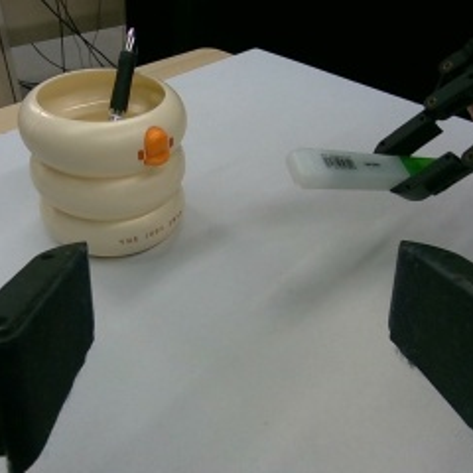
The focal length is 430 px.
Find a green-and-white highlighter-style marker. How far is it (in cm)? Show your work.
Location: (324, 168)
Edge pixels: (359, 154), (359, 188)
Apparent size = 188 − 154 = 34 px
Real size ≈ 2.0 cm
Depth = focal length × real size ÷ apparent size = 430 × 2.0 ÷ 34 = 25.3 cm
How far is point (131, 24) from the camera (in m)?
1.48
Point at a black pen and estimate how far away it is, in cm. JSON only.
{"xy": [121, 97], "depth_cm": 27.6}
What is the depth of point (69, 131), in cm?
23.2
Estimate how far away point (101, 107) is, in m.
0.30
